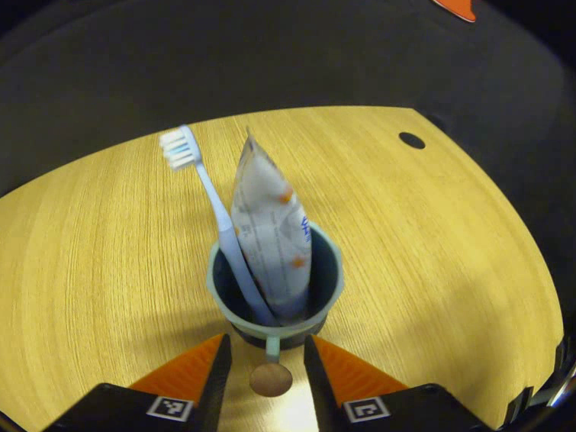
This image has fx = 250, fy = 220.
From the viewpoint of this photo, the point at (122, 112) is 29.9 cm away.
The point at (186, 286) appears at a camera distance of 22.4 cm.
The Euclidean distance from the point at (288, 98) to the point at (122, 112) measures 29.9 cm.
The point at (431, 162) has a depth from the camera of 38.9 cm.
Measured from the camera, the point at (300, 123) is 42.2 cm away.
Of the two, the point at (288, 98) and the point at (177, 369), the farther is the point at (288, 98).
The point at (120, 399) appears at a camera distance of 4.7 cm.
